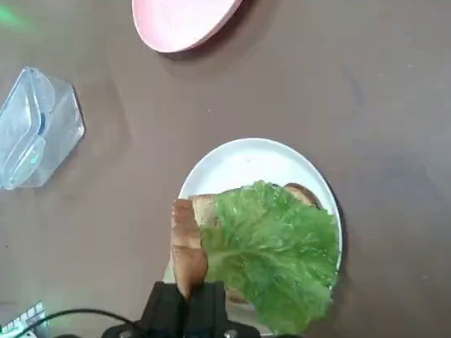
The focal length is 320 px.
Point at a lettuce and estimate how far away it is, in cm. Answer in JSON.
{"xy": [277, 253], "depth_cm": 25.8}
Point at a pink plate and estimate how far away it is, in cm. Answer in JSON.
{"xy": [184, 20], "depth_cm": 38.8}
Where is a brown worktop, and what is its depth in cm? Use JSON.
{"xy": [405, 96], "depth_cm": 24.3}
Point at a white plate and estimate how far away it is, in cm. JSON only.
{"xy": [252, 158], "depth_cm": 31.8}
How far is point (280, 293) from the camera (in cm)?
25.6
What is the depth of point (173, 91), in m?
0.405
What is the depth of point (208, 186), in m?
0.349
